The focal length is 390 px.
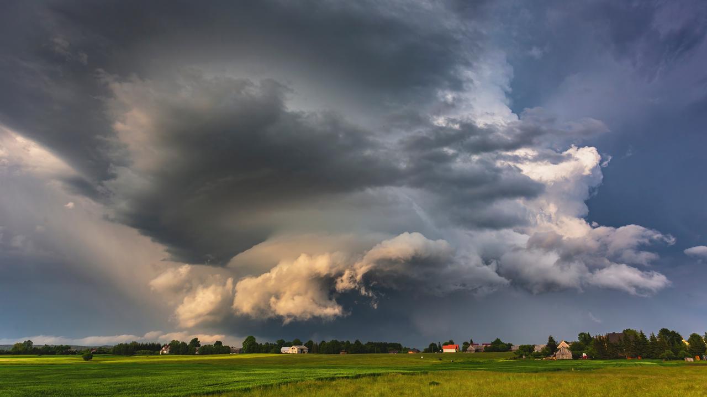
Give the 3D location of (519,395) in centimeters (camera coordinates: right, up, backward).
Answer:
(1490, -1770, -3544)

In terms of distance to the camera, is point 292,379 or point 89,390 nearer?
point 89,390

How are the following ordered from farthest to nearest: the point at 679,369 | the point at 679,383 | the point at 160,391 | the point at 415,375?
the point at 679,369, the point at 415,375, the point at 679,383, the point at 160,391

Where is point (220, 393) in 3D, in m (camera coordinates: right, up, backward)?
(-12.43, -18.30, -36.94)

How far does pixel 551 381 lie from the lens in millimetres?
48188

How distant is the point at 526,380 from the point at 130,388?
4546cm

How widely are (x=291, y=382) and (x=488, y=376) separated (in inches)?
1107

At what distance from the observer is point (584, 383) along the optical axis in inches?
1793

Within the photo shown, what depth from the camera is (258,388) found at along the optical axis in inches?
1604

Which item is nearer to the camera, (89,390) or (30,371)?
(89,390)

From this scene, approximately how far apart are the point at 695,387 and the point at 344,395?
36.4 metres

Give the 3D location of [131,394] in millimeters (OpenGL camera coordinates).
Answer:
(-20068, -17743, -35719)

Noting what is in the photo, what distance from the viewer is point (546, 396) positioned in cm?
3512

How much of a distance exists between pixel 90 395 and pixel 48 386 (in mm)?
11116

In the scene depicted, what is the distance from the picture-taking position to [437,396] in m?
36.1

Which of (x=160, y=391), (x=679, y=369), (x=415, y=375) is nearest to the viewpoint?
(x=160, y=391)

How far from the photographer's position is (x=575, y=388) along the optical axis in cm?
4069

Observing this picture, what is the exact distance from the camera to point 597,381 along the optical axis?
47.6 metres

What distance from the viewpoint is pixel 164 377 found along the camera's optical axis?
53.8 m

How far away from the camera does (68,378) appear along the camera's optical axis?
53.0m

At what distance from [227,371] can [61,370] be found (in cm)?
2981

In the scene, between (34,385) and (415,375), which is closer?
(34,385)

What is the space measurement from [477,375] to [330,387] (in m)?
27.2
